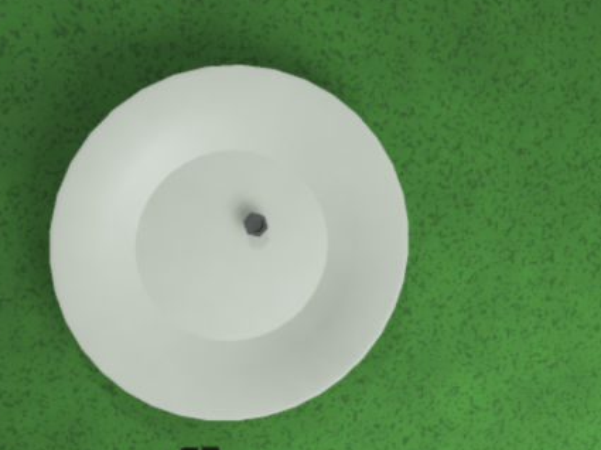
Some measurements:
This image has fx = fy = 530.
What's the as-the-crow-flies distance from the plate at pixel [193, 255] to point [398, 147] in cm?
=> 14.4 centimetres
Please report the distance between the lens and point [584, 188]. (in cm)
=> 38.4 centimetres
Compute the depth of point [398, 147] in camera coordinates. (in cm)
=> 34.5 centimetres
What's the camera's distance to the nut at pixel [262, 228] in cm?
=> 32.0 centimetres
how far is it point [402, 20] to the nut at pixel [262, 228]
(in cm)
=> 14.9 centimetres
